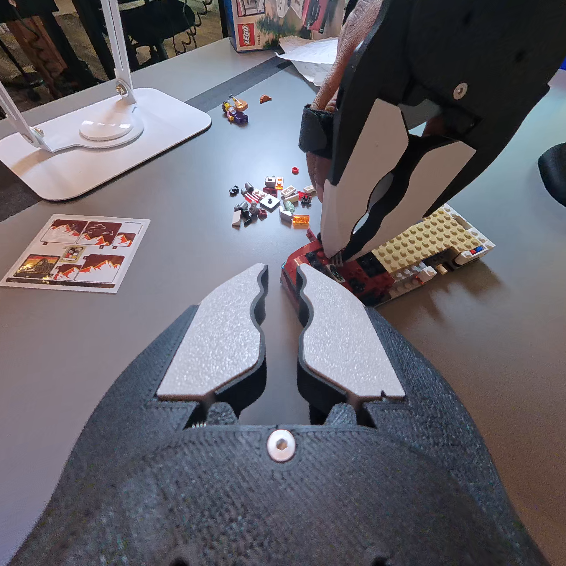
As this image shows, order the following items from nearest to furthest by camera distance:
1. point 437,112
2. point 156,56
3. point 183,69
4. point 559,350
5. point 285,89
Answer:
point 437,112 < point 559,350 < point 285,89 < point 183,69 < point 156,56

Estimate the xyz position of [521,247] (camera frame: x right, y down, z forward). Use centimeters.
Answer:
(22.9, -3.4, 22.9)

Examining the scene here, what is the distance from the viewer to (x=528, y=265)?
0.715 feet

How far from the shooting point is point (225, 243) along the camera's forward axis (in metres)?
0.23

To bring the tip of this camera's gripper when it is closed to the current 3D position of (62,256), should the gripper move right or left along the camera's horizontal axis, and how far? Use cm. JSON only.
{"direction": "left", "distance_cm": 19.6}

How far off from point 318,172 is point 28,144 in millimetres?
372

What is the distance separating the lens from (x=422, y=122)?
13.1cm

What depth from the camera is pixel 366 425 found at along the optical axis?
62mm

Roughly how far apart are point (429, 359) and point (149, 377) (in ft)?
0.60

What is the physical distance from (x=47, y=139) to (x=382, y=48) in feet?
1.28

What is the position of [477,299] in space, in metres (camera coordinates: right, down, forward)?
(0.163, 0.014, 0.200)

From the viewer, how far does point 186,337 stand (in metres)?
0.08

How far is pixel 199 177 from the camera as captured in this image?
0.27m

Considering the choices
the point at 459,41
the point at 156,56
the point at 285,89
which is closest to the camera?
the point at 459,41

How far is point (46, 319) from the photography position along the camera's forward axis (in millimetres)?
182

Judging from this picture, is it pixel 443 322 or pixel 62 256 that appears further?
pixel 62 256

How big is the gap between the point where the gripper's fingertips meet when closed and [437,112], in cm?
11.7

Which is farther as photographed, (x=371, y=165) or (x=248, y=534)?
(x=371, y=165)

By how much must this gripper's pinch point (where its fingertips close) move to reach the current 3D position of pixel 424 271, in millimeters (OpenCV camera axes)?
(114, 0, 46)

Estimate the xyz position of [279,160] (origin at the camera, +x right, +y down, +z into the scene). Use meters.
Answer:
(-0.005, -0.151, 0.292)

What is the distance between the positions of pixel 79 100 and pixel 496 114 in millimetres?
507

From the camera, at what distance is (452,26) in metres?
0.09

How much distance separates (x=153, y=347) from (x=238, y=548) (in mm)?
56

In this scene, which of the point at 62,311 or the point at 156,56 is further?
the point at 156,56

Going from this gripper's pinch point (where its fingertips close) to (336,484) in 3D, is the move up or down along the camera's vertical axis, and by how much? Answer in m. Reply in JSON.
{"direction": "down", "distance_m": 0.047}

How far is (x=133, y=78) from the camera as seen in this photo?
15.62 inches

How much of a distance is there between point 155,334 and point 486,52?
237 millimetres
